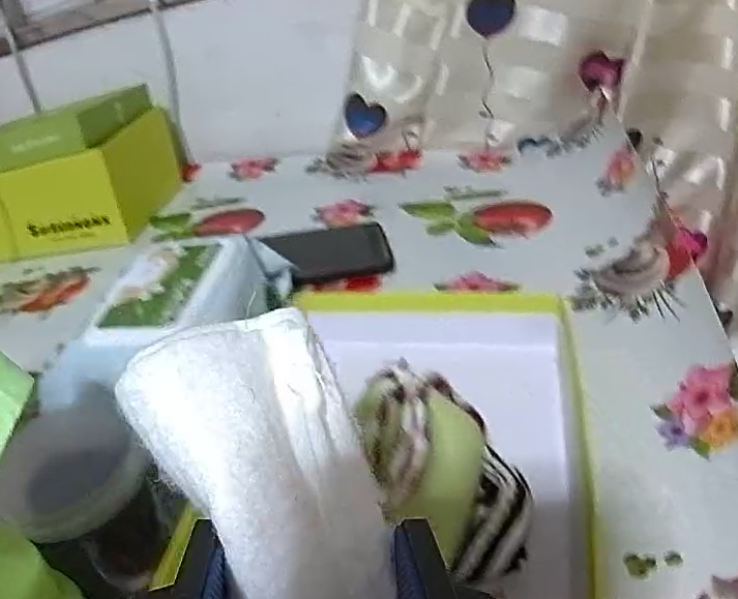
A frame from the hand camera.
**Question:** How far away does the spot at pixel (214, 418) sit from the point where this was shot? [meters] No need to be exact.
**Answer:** 0.12 m

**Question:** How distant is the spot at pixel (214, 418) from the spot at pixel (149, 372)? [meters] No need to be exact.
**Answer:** 0.02 m

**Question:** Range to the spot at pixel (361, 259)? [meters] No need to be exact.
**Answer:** 0.45 m

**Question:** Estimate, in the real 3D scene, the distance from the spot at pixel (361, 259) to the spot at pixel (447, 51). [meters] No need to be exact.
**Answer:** 0.23 m

